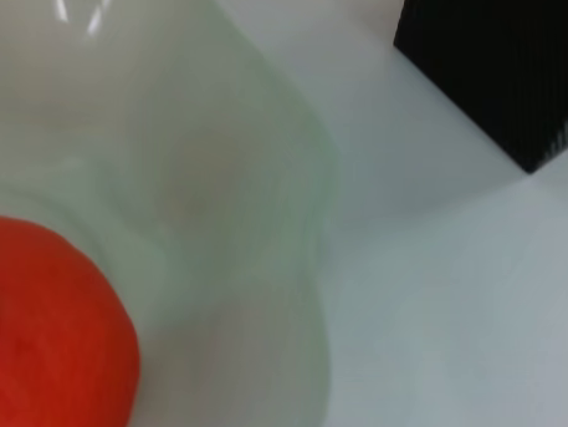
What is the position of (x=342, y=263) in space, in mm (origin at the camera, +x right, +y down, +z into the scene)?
(18, 16, 239)

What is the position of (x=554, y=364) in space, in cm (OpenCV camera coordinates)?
(8.0, 4.5, 22.8)

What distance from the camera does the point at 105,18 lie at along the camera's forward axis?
0.259 m

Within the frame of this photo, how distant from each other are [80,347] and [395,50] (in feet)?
0.541

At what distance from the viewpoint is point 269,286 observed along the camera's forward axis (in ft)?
0.762

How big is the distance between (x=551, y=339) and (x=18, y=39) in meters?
0.196

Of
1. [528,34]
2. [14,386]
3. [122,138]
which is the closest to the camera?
[14,386]

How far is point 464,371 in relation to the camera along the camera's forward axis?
0.225 metres

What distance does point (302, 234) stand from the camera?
0.791ft

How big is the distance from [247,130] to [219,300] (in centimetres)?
6.1

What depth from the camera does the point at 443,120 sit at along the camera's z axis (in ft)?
0.877

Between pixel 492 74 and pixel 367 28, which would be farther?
pixel 367 28

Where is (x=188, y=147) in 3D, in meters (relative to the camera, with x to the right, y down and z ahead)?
(-0.032, -0.022, 0.252)

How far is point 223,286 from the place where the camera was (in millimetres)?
232

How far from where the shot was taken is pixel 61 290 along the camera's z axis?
0.584 ft

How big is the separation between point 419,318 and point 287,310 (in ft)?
0.133

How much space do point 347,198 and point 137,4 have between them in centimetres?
9.9

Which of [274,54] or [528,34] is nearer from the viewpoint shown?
[528,34]

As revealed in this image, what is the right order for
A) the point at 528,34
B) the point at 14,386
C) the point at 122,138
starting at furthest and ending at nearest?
the point at 122,138, the point at 528,34, the point at 14,386

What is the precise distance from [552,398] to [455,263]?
0.049 m

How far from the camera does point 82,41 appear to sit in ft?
0.847

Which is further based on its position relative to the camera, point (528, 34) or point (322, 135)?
point (322, 135)

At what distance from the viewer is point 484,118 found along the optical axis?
0.840 feet
